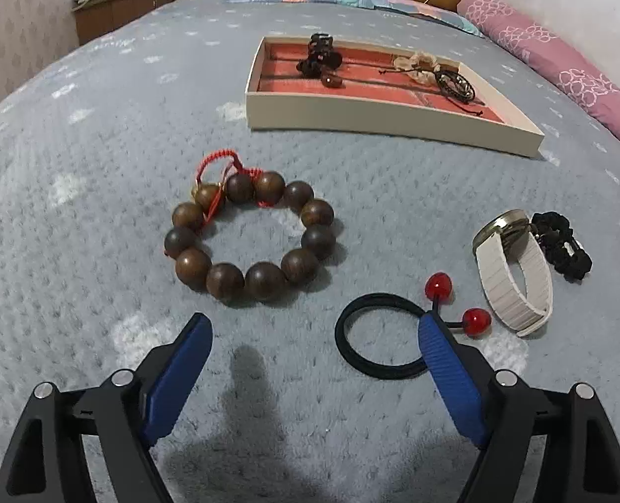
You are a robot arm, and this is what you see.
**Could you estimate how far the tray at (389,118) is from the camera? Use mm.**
About 251 millimeters from the camera.

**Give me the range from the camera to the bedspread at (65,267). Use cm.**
Maybe 14.6 centimeters.

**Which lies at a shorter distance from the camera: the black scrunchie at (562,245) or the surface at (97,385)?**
That's the surface at (97,385).

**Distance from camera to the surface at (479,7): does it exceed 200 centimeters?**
no

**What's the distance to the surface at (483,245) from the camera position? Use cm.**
Roughly 16.5 centimeters from the viewpoint.

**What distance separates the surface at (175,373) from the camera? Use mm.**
77 millimeters from the camera.

